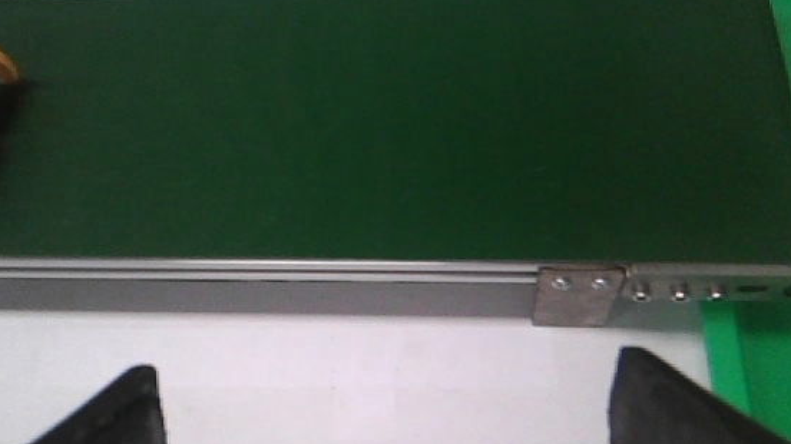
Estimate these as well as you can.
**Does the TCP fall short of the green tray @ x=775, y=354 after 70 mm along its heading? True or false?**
True.

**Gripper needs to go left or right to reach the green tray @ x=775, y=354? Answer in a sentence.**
With respect to the fingers, the green tray @ x=775, y=354 is located on the right.

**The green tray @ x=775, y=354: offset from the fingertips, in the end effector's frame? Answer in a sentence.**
The hand-frame displacement from the fingertips to the green tray @ x=775, y=354 is 174 mm right, 97 mm down and 174 mm forward.

